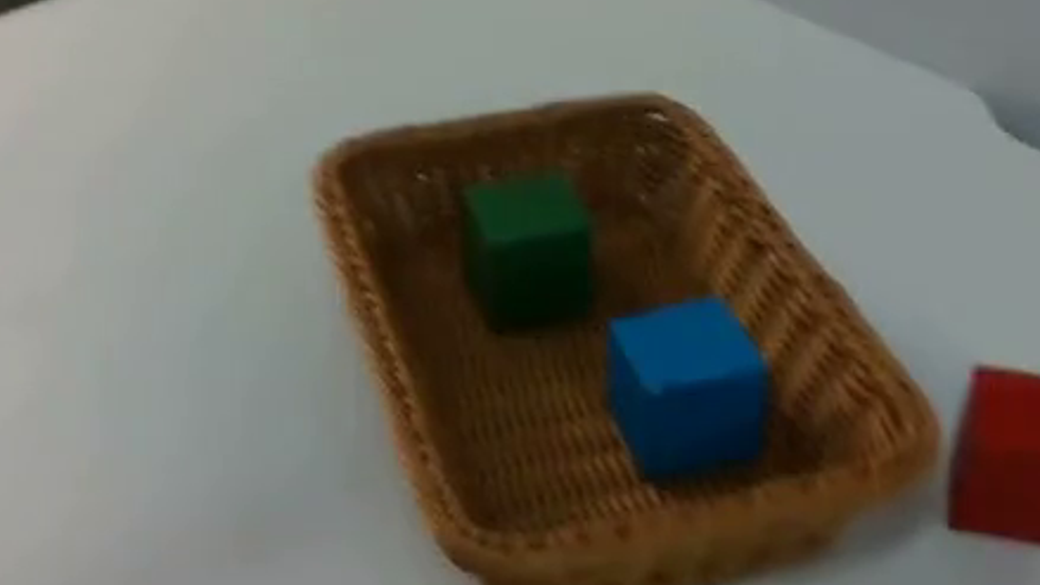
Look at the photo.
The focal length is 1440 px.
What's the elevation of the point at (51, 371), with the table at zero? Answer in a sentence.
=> Its height is 0 millimeters.
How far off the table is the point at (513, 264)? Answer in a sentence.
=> It's 48 millimeters up.
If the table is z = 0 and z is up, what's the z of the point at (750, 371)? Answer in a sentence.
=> Its height is 63 millimeters.
